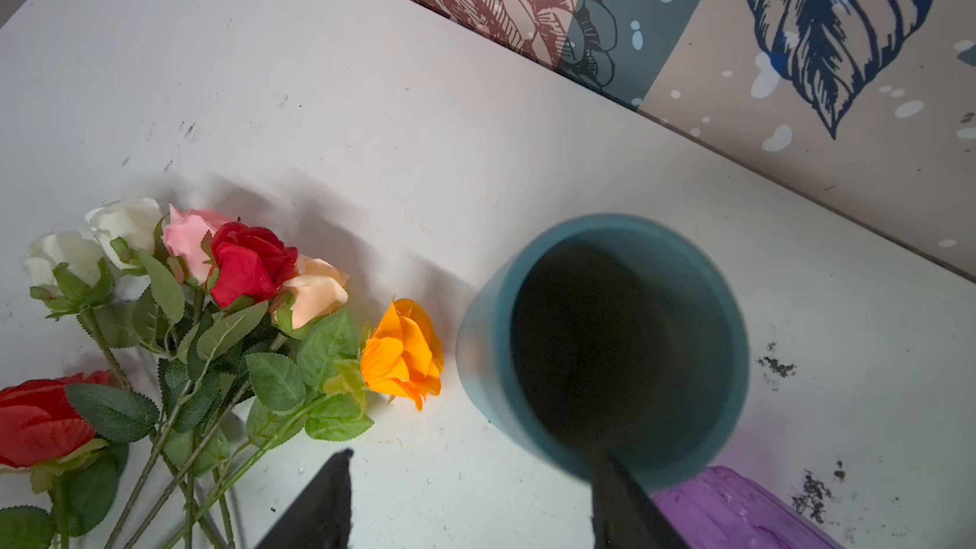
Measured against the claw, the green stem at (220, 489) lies left.
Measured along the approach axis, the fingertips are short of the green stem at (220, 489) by 12.1 cm.
